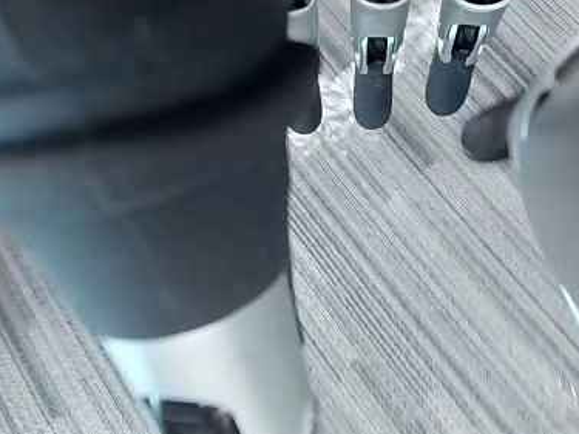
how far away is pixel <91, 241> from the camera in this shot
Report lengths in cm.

4.6 cm.

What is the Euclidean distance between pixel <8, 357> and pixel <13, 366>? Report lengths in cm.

1.6 cm.

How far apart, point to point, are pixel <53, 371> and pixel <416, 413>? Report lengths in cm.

50.1 cm.

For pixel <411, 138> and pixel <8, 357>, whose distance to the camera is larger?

Pixel <8, 357>.

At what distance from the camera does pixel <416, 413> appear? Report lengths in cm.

53.2 cm.

